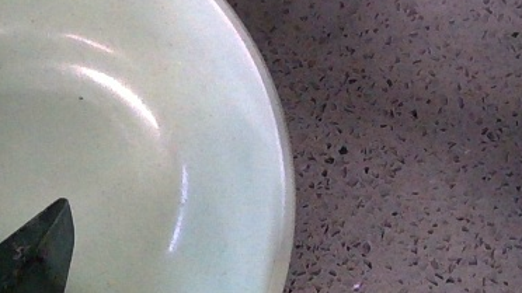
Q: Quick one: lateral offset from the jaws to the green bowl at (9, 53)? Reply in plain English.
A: 0.077 m to the left, approximately.
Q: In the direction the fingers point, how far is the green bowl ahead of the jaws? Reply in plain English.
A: Roughly 0.069 m.
